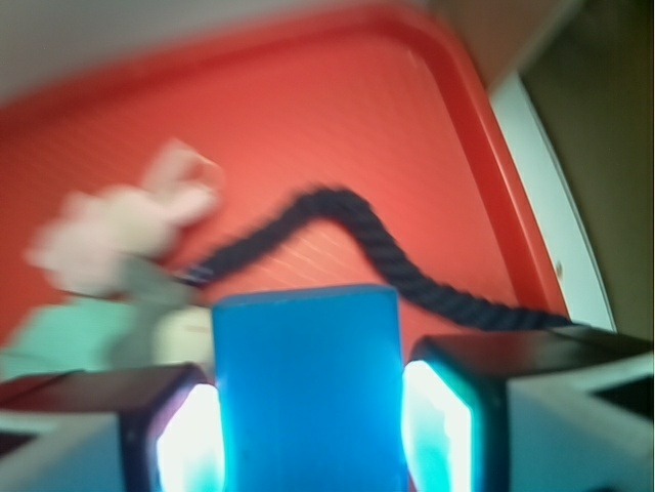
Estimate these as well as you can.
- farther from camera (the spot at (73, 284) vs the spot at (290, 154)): The spot at (290, 154).
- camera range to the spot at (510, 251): 186 mm.
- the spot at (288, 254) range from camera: 187 mm.
